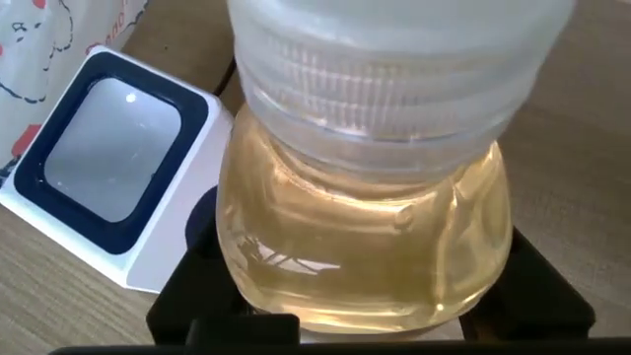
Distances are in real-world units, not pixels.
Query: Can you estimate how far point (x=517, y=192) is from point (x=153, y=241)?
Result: approx. 22.0 cm
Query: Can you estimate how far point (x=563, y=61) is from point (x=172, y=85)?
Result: approx. 27.5 cm
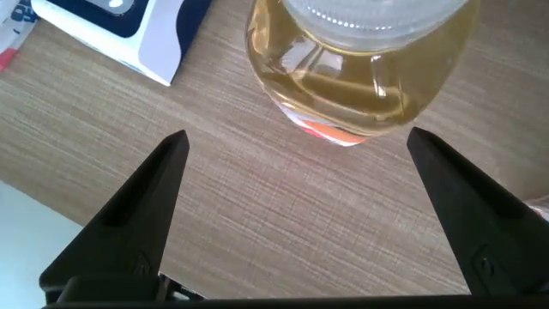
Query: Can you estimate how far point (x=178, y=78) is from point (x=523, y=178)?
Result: approx. 27.1 cm
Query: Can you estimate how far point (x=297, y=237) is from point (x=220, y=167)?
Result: approx. 8.3 cm
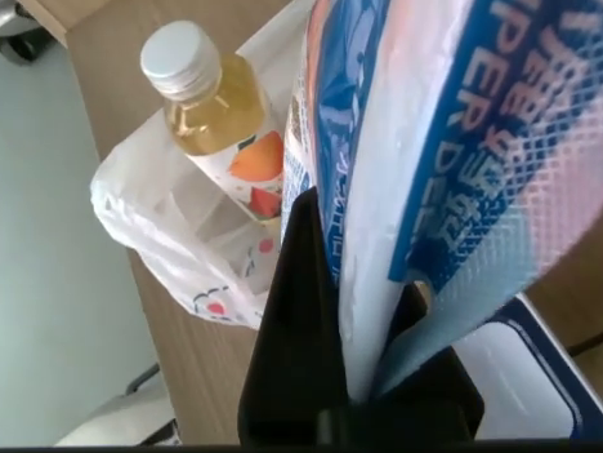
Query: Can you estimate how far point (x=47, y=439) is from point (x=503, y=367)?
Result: approx. 140.3 cm
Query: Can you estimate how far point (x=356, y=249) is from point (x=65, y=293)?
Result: approx. 153.7 cm
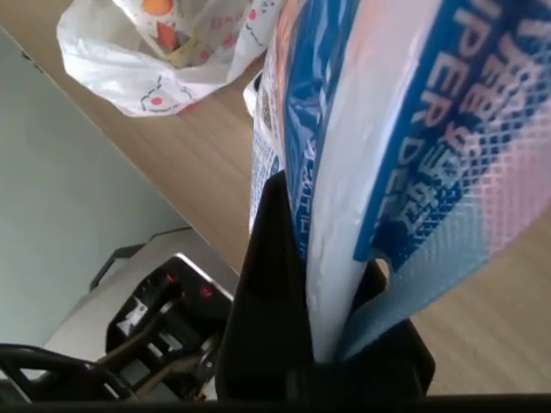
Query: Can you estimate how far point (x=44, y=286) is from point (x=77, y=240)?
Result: approx. 20.2 cm
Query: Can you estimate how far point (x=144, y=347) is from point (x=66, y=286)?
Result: approx. 54.1 cm
